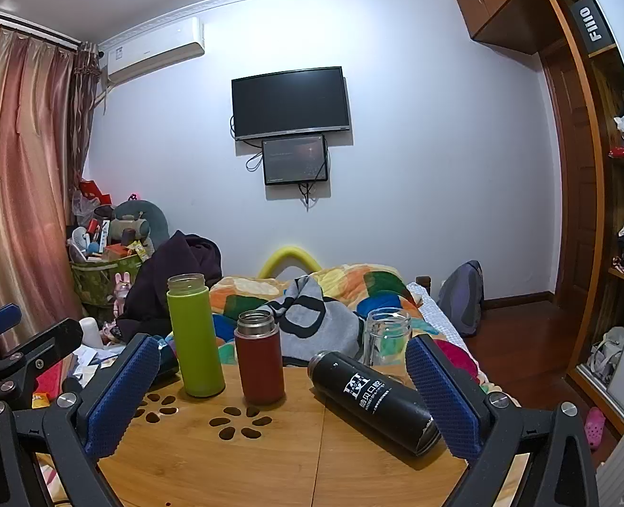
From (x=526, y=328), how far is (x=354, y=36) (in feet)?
7.71

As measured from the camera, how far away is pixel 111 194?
1.94 m

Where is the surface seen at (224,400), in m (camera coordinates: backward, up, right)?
(-0.375, -0.215, -0.122)

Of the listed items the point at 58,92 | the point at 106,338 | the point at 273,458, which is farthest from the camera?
the point at 58,92

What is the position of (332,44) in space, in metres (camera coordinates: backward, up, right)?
(-1.646, 1.432, 0.182)

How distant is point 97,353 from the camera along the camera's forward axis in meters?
0.77

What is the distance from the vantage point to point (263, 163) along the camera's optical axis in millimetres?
1797

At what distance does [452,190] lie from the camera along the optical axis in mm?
1821

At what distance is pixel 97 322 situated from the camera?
5.466 feet

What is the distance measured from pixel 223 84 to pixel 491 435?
86.15 inches

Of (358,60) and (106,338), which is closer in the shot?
(106,338)

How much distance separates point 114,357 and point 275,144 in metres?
1.50

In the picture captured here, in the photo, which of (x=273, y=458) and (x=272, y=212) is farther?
(x=272, y=212)

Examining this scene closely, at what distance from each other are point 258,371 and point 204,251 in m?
0.94

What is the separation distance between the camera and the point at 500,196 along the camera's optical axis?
71.08 inches

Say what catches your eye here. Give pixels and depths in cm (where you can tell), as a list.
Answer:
- clear glass jar [386,337]
- black flask [375,403]: 29.1 cm

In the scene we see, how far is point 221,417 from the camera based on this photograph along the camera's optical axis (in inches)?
13.22

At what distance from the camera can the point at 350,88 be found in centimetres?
171.5
